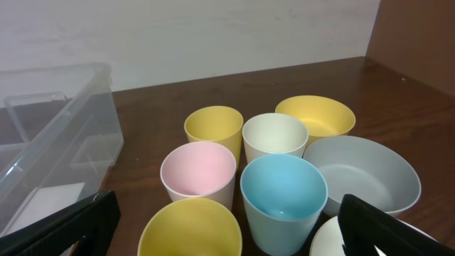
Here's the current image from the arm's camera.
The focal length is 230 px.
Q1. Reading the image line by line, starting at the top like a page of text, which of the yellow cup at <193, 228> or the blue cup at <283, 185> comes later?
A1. the yellow cup

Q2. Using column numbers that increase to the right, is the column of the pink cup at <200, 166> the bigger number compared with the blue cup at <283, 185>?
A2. no

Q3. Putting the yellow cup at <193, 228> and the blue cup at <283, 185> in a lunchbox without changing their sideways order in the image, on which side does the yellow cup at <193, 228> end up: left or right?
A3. left

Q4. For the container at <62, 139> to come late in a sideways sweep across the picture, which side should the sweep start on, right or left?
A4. right

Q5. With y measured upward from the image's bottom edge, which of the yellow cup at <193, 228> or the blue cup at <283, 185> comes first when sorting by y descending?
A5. the blue cup

